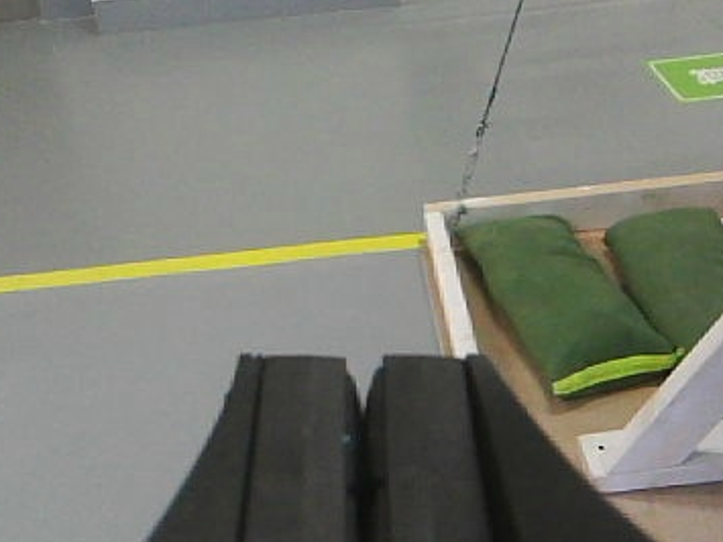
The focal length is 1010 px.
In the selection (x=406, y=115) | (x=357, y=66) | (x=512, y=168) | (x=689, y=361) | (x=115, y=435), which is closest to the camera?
(x=689, y=361)

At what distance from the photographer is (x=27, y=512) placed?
1.410 metres

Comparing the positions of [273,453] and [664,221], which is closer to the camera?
[273,453]

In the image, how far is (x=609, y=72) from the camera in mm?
2537

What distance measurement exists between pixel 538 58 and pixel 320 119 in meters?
0.649

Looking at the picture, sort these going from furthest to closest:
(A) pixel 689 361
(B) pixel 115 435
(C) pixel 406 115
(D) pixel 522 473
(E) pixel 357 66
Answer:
1. (E) pixel 357 66
2. (C) pixel 406 115
3. (B) pixel 115 435
4. (A) pixel 689 361
5. (D) pixel 522 473

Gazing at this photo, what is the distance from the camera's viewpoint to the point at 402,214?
2.003 metres

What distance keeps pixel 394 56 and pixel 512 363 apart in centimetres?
142.2

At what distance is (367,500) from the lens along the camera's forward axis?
0.097 m

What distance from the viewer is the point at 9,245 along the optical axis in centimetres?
205.4

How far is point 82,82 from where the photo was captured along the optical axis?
2808 millimetres

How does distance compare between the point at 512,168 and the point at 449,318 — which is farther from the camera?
the point at 512,168

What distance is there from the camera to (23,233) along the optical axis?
2.098 metres

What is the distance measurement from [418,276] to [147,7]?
5.724 feet

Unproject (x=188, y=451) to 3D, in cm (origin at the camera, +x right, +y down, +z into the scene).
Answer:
(-24.9, 25.7, 147.9)

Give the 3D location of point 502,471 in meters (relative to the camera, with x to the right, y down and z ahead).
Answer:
(0.013, 0.019, 0.096)

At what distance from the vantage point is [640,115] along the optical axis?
2308mm

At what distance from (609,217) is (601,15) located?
1.282 meters

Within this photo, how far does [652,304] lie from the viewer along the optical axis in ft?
5.066

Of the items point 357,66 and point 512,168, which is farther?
point 357,66

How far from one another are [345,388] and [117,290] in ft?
5.939

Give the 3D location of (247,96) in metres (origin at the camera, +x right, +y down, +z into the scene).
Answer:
(-0.301, -0.459, 2.605)

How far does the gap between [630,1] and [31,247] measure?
1.907 m
